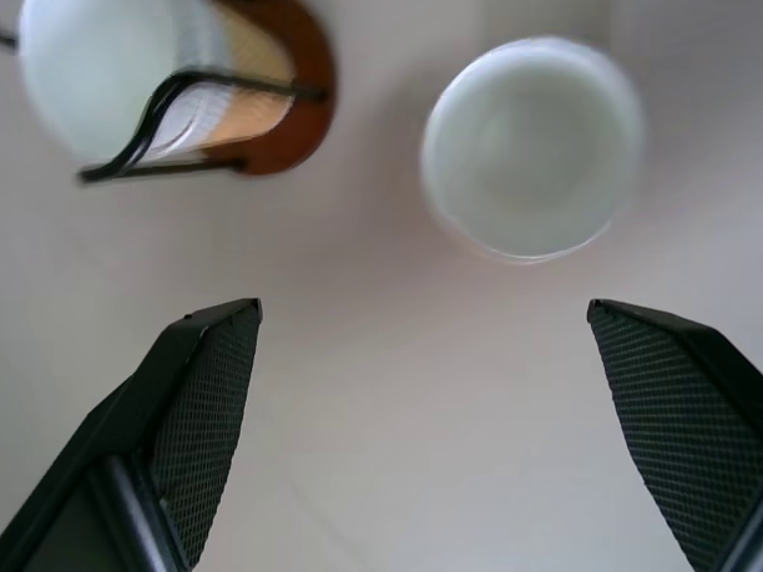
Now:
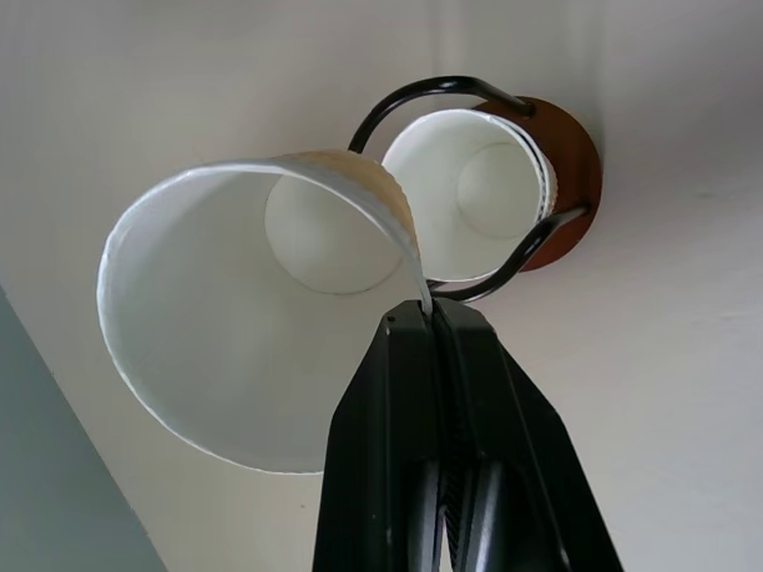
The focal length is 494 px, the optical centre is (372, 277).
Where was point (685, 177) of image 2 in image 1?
[426, 44]
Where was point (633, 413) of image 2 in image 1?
[412, 301]
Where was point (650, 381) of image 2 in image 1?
[422, 267]
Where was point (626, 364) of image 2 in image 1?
[399, 252]
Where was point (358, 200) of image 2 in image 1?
moved
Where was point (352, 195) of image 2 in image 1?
moved
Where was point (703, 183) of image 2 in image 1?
[443, 49]
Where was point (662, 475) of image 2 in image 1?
[445, 360]
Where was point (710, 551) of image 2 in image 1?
[492, 426]
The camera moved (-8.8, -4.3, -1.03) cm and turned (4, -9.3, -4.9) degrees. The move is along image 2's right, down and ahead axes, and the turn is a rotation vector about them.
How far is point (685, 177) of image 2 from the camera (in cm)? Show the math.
Same point in image 1: (426, 44)
Lens distortion: small
Corrected for the turn = (426, 44) rotated by (-4, 9.3, 4.9) degrees = (525, 87)
Shift in x = 525 - 685 = -160 px
Pixels from centre = 525 - 372 = 153 px
Depth = (focal length * move right - pixels from centre * move ahead) / shift = (494 * (-8.8) - 153 * (-1.03)) / (-160) = (-4347.2 - (-157.59)) / (-160) = -4189.61 / (-160) = 26.2 cm
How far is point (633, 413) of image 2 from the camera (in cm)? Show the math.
Same point in image 1: (412, 301)
Lens distortion: small
Corrected for the turn = (412, 301) rotated by (-4, 9.3, 4.9) degrees = (491, 344)
Shift in x = 491 - 633 = -142 px
Pixels from centre = 491 - 372 = 119 px
Depth = (focal length * move right - pixels from centre * move ahead) / shift = (494 * (-8.8) - 119 * (-1.03)) / (-142) = (-4347.2 - (-122.57)) / (-142) = -4224.63 / (-142) = 29.8 cm
